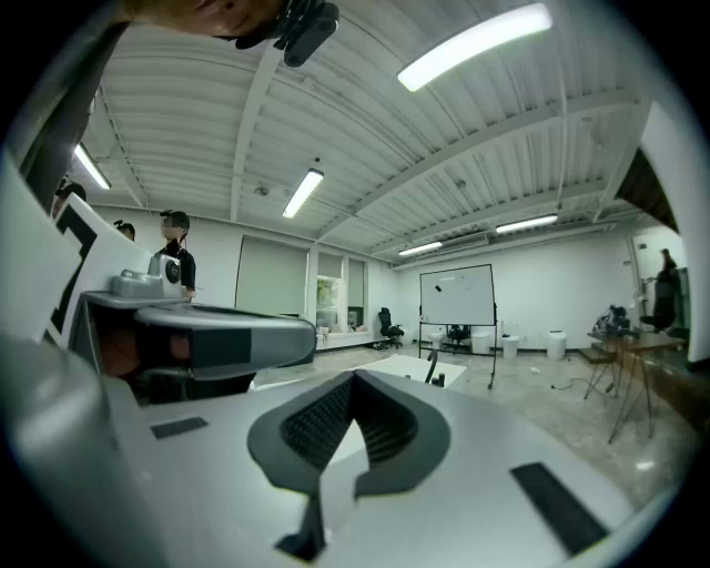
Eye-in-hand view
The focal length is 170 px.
depth of the faucet seen at (432,367)
In cm, please. Round it. Spell it out.
=> seventy-seven centimetres
Is point (249,204) or point (343,356) the nearer one?
=> point (249,204)
Compute the depth difference, point (265,240) minus point (458,194). In cm, please. Round it. Spell it out.
=> one hundred thirteen centimetres
Which one is farther, camera-wise: point (392,351) or point (231,235)?
=> point (392,351)
what is distance between the faucet seen at (432,367) and point (231,235)
In cm, please. Round it. Spell it out.
=> three hundred ninety-four centimetres
